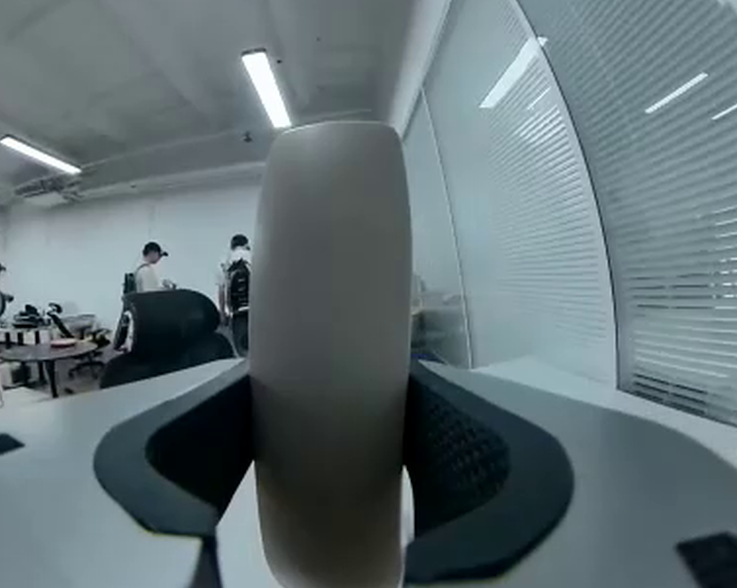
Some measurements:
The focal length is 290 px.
[request] Could you estimate how far the point at [401, 79] is from the camera? (Unit: metres) A rough figure will do. Number only.
[reply] 2.0
[request] Which of the point at [360, 65] and the handset at pixel [331, 356] is the camera farther from?
[reply] point at [360, 65]
[request] farther from camera: the point at [65, 124] than the point at [458, 94]?
[reply] Yes
[request] What's the depth to the point at [431, 0]? (Unit: metres) A rough figure will do. Number only.
[reply] 1.1
[request] Report the depth value at the point at [495, 342]. (Unit: metres) A rough figure will do. Number only.
[reply] 1.5
